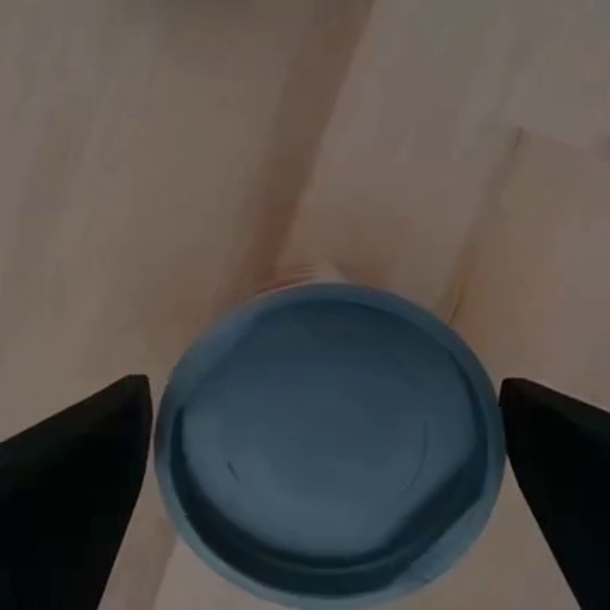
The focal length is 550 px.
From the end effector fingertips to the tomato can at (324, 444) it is 8 millimetres.
